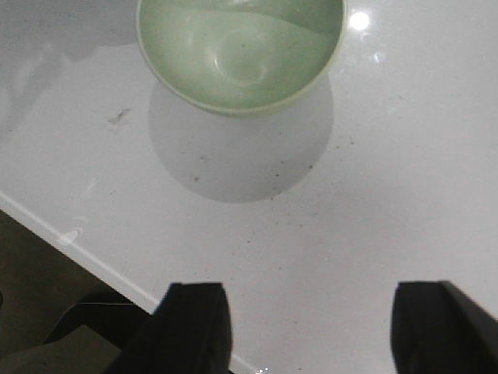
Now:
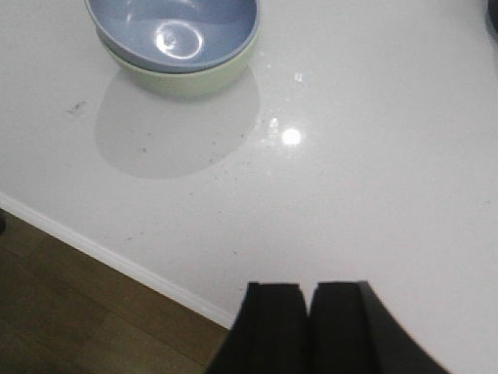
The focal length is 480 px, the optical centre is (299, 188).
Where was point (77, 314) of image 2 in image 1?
hidden
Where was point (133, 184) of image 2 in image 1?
[183, 225]
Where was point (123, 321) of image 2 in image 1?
hidden
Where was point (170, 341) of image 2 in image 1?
hidden
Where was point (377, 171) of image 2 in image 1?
[472, 228]
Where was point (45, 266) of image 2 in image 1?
hidden
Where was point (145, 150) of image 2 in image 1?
[196, 183]
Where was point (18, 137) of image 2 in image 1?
[56, 156]
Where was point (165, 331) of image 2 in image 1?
hidden
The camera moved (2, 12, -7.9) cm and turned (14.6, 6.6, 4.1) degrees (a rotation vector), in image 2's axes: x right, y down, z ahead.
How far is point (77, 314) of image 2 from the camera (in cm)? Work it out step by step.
In image 1: hidden, so can't triangulate
Depth ≈ 108.2 cm
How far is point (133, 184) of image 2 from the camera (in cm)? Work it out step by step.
In image 1: (183, 225)
Lens distortion: small
Corrected for the turn = (183, 225) rotated by (-14.6, -6.6, -4.1) degrees = (121, 369)
Parallax in y = 369 - 184 = 185 px
Pixels from centre = 369 - 188 = 181 px
Depth = (focal length × move down - pixels from centre × move ahead) / parallax = (480 × 12 - 181 × (-7.9)) / 185 = (5760 - (-1429.9)) / 185 = 7189.9 / 185 = 38.9 cm
